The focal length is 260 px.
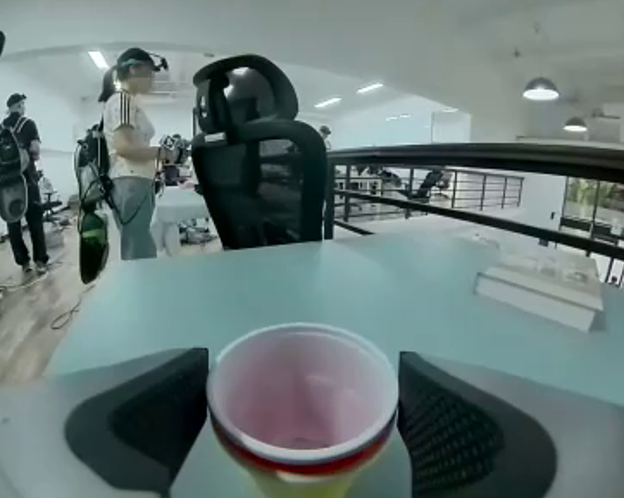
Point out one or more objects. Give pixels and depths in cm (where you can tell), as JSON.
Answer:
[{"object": "black office chair", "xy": [257, 155], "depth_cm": 55.9}, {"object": "flat white box", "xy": [536, 290], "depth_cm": 28.2}, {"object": "black railing", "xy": [581, 162]}]

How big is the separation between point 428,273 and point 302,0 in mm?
3590

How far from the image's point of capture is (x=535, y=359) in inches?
8.28

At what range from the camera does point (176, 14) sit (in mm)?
1926

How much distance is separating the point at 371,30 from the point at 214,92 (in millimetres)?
3704

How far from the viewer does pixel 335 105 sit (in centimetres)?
531.1

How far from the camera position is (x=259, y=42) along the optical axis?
97.24 inches

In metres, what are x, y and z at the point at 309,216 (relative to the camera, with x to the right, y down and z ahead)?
(-0.006, -0.071, 0.565)

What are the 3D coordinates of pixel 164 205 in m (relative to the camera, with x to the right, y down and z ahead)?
(-0.639, -0.181, 1.028)

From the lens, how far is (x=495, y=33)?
304.9cm

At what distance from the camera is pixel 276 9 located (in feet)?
7.627

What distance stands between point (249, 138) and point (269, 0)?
313.1 centimetres

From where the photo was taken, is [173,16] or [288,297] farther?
[173,16]

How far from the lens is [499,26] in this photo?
9.340ft

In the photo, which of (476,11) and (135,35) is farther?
(476,11)

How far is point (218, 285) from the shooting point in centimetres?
37.6

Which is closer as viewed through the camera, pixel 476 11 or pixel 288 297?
pixel 288 297

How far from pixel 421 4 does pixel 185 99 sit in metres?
5.098
